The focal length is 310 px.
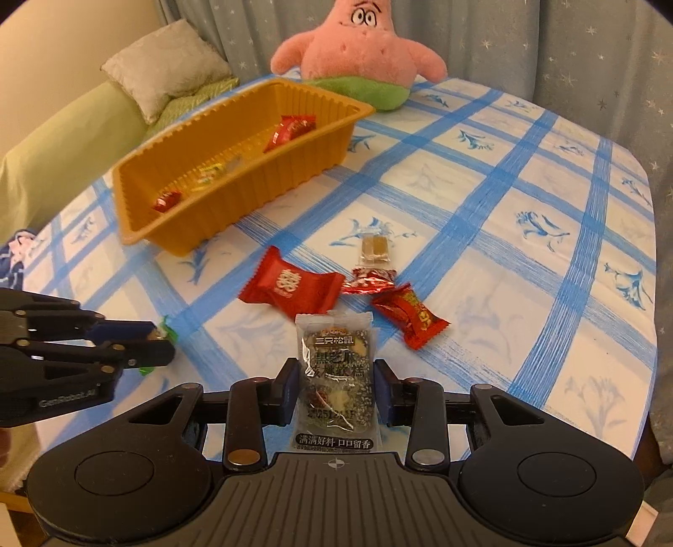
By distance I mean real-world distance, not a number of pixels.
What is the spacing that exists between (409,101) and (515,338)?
41.7 centimetres

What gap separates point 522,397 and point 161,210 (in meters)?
0.391

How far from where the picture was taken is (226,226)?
0.973 feet

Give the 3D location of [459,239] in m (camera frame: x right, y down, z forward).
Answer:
(0.106, -0.045, 0.255)

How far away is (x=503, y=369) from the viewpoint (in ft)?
0.610

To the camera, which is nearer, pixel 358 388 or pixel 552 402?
pixel 358 388

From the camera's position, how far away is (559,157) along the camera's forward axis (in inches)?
12.57

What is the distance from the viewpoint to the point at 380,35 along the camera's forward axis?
31.0 centimetres

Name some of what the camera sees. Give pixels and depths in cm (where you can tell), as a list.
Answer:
- large red packet (290, 286): 21.6 cm
- red-and-white candy (370, 280): 21.7 cm
- clear sesame snack packet (335, 358)
- tray (269, 177): 27.8 cm
- cushion (168, 80): 86.5 cm
- red candy (408, 320): 20.2 cm

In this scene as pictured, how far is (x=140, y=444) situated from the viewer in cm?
5.4

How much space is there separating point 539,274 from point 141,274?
0.375 metres

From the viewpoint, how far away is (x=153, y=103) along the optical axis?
870 mm

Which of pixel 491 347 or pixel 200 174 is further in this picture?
pixel 200 174

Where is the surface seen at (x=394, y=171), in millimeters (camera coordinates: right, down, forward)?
(63, -129, 318)

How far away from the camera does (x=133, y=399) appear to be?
20.2cm

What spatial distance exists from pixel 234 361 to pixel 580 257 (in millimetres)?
309

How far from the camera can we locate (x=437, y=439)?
64 millimetres
